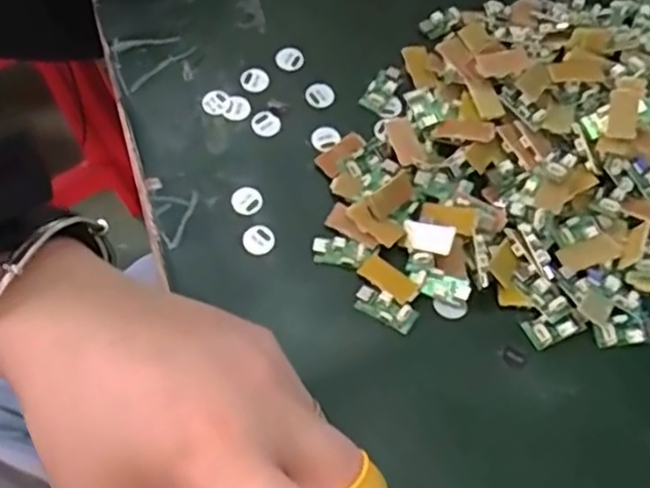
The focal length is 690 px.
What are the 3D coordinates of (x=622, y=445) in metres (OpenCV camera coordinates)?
(0.144, 0.098, 0.345)

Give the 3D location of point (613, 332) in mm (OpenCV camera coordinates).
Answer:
(146, 45, 359)

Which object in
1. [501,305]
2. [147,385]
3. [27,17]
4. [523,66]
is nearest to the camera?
[147,385]

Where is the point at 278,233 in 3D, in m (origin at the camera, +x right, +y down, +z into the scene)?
(-0.026, -0.006, 0.380)

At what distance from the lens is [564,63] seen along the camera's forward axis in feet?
1.386

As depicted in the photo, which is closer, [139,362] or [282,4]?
[139,362]

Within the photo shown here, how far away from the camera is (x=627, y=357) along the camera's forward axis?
0.360 m

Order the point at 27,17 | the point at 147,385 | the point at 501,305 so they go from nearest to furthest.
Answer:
1. the point at 147,385
2. the point at 501,305
3. the point at 27,17

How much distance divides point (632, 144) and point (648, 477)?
177 mm

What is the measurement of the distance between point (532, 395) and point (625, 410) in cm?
4.6

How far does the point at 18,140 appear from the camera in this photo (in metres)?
0.200

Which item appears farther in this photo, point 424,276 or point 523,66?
point 523,66

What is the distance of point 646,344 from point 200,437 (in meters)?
0.257

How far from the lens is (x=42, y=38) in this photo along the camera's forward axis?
824 mm

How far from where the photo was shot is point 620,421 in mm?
349

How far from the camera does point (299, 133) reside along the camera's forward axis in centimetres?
40.9

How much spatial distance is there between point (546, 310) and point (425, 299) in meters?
0.060

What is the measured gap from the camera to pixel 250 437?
0.200 meters

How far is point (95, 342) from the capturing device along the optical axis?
213 millimetres

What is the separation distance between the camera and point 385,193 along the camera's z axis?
38.2 cm

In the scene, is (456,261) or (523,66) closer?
(456,261)
